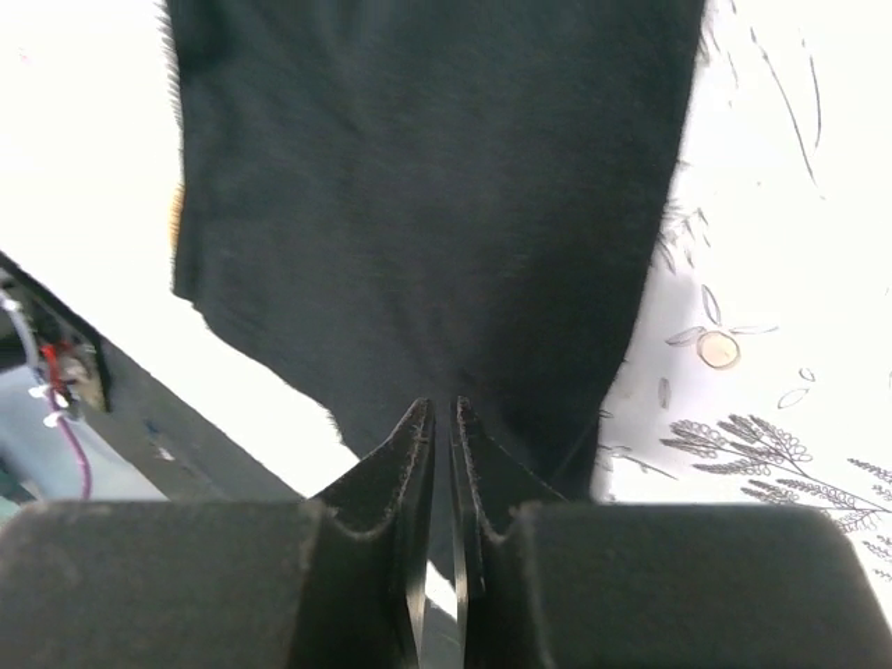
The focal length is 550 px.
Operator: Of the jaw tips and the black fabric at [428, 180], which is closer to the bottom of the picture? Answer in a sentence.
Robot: The jaw tips are nearer the bottom of the picture than the black fabric at [428, 180].
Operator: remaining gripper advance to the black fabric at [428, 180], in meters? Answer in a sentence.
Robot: The fingertips would draw even with the black fabric at [428, 180] after a forward move of 0.054 meters.
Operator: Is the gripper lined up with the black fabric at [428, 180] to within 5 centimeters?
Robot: yes
